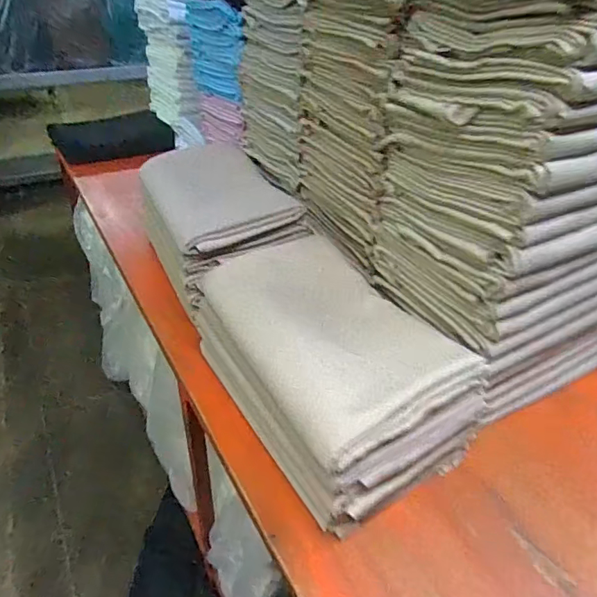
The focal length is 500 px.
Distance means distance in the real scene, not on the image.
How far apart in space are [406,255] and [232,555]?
0.783 meters

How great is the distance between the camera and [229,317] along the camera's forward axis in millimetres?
718

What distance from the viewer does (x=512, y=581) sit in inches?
23.06

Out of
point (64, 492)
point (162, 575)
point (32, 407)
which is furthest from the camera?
point (32, 407)

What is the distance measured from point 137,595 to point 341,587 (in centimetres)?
96.5

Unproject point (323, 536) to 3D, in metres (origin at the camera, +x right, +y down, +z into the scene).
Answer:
(0.030, 0.294, 0.615)

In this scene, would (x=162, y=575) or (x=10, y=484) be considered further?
(x=10, y=484)

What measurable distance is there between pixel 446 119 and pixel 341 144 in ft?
0.914

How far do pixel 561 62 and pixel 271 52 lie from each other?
64.3 centimetres

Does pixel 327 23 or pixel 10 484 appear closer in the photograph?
pixel 327 23

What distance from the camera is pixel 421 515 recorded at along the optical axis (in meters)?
0.650

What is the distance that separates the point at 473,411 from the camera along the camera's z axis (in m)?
0.623

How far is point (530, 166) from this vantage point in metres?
0.525

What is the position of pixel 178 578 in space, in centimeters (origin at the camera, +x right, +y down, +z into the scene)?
(-31.7, 73.8, 131.1)

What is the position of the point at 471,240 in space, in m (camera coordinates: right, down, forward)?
(0.215, -0.072, 0.621)

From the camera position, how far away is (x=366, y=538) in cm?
62.0

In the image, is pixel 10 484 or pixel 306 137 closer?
pixel 306 137

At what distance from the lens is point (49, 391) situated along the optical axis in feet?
5.822

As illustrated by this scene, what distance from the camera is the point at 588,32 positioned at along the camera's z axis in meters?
0.453

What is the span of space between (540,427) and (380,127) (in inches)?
20.73

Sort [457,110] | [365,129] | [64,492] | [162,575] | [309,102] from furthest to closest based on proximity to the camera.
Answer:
[64,492]
[162,575]
[309,102]
[365,129]
[457,110]

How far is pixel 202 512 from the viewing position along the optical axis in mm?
1132

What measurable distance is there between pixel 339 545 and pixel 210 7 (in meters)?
1.098
